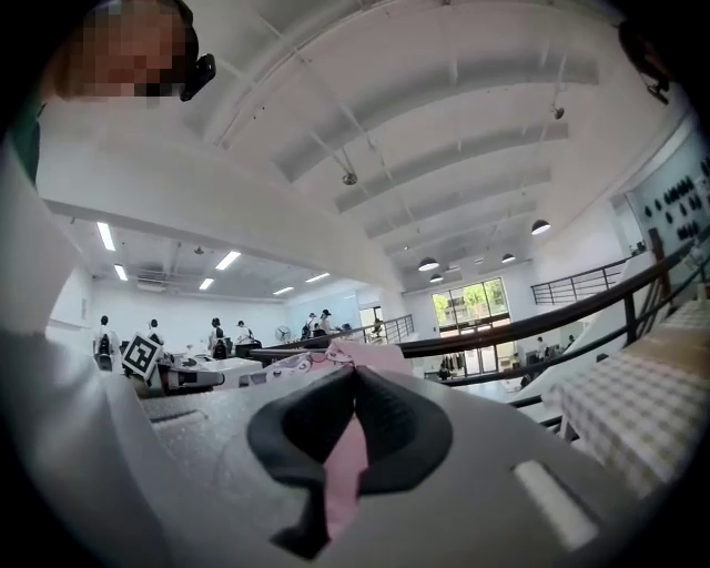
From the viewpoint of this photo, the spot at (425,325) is 6.8 m away.
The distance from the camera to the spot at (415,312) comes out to 7.0 m.
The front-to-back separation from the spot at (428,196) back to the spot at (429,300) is 3.0 m.
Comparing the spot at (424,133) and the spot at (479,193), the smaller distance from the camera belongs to the spot at (424,133).
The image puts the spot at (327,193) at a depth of 3.3 m.
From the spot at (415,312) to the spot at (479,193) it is 5.1 m.
